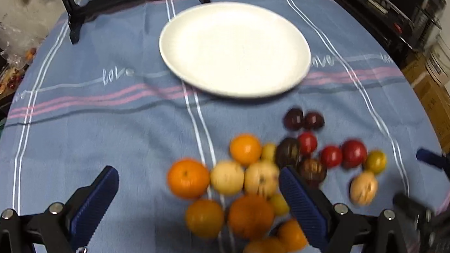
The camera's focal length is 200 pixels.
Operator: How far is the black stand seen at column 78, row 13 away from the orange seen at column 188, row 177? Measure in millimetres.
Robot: Roughly 489mm.
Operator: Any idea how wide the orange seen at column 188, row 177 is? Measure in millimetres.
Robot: roughly 43mm
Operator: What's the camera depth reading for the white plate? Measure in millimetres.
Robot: About 328mm.
